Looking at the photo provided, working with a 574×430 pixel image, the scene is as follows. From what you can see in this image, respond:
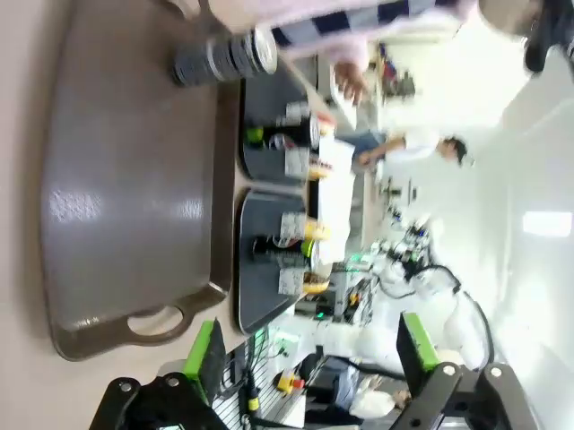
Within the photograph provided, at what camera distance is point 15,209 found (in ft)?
0.591

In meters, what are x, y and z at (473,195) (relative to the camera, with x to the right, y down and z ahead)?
(2.523, -0.500, 4.037)

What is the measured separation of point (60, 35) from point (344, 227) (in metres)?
0.917

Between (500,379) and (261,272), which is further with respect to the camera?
(261,272)

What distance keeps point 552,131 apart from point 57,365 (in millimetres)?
4421

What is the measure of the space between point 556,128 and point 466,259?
220.3cm

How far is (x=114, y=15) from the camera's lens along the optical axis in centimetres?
23.2

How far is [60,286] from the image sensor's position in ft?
0.729

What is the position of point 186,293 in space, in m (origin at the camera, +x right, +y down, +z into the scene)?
(-0.138, 0.080, 0.395)

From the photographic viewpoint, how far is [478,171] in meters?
3.986

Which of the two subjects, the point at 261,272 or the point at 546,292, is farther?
the point at 546,292

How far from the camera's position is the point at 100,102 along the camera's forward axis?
245 mm

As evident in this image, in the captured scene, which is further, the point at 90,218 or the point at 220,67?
the point at 220,67

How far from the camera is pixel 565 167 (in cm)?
267.4

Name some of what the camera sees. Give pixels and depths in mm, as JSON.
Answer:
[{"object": "brown tray", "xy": [135, 179], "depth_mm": 302}]

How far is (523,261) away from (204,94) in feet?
14.524

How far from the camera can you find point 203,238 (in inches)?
16.80

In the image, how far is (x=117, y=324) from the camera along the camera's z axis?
0.282 meters
